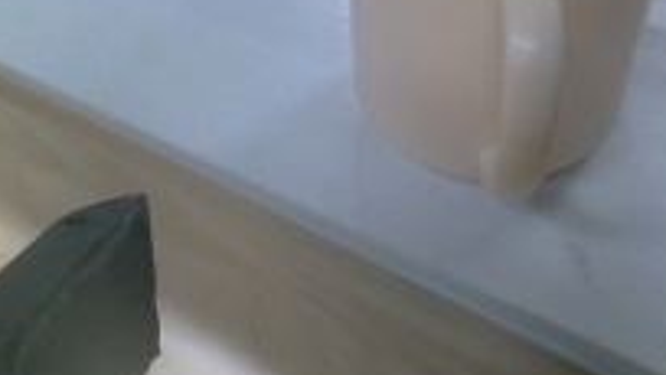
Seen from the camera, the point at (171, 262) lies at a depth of 223 mm.
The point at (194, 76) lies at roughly 253 mm from the camera.
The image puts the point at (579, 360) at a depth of 182 mm.
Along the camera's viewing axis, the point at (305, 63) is 252 mm out.
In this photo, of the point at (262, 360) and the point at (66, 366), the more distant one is the point at (262, 360).
